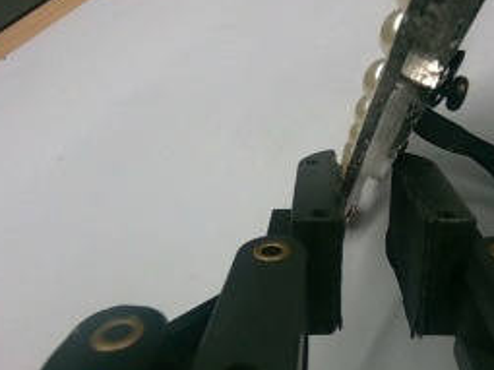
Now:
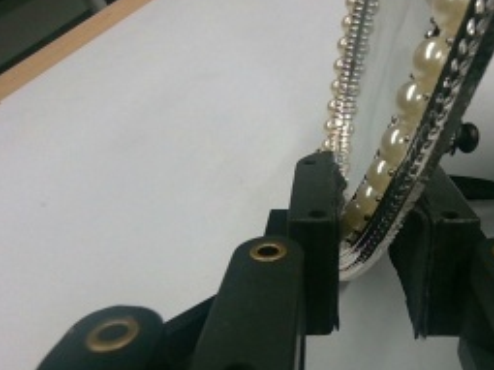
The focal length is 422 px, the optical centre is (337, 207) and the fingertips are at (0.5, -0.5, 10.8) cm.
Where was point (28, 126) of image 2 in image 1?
[35, 82]
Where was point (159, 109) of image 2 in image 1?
[175, 63]
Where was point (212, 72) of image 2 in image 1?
[229, 24]
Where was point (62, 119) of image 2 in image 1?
[72, 74]
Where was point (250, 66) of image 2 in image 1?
[270, 18]
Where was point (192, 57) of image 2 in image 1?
[207, 9]
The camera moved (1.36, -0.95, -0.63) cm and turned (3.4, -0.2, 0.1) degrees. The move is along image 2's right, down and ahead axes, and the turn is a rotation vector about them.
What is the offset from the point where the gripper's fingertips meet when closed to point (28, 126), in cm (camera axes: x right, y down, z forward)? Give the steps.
Match in image 1: (35, 82)
Lens distortion: small, but the parallax is too slight for a reliable depth
Depth ~ 26.6 cm
Right of the camera ~ -19.7 cm
Down from the camera ~ -5.2 cm
From the fingertips = (right, down, depth) - fingertips = (-19.7, -5.2, 26.6) - (0.5, -0.5, 10.8) = (-20.2, -4.7, 15.8) cm
Between the fingers? no
